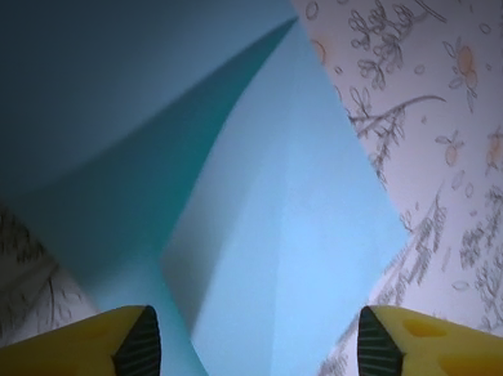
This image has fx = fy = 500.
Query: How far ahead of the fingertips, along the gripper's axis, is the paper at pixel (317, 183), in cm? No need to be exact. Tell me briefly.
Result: 7 cm along the approach axis.
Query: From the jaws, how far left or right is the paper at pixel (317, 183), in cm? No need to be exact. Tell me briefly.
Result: Approximately 2 cm to the right.
